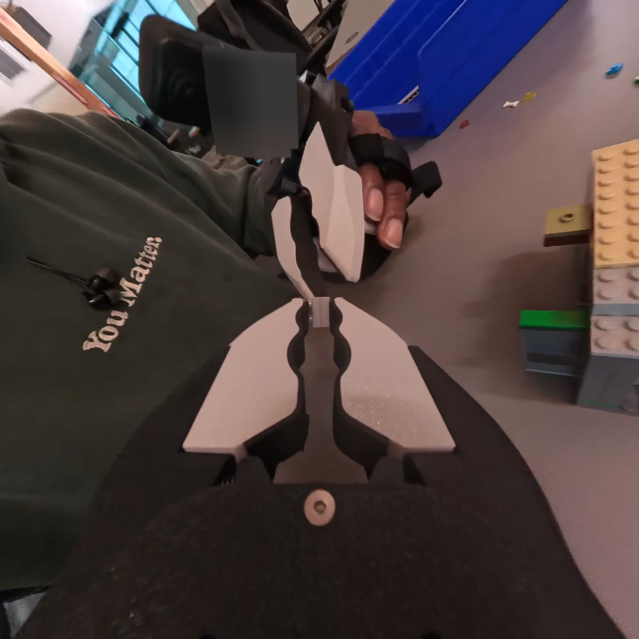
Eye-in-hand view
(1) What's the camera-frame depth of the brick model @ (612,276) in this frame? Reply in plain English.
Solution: 4.0 inches or so.
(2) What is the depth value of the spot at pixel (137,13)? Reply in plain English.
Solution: About 168.2 inches from the camera.
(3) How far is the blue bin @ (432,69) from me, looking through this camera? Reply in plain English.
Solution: 11.9 inches from the camera.
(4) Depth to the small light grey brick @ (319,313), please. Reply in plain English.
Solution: 5.5 inches.
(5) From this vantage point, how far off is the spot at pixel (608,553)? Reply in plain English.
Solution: The spot at pixel (608,553) sits about 5.1 inches away.
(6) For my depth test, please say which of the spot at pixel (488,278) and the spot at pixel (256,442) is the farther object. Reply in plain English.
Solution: The spot at pixel (488,278), it's more distant.
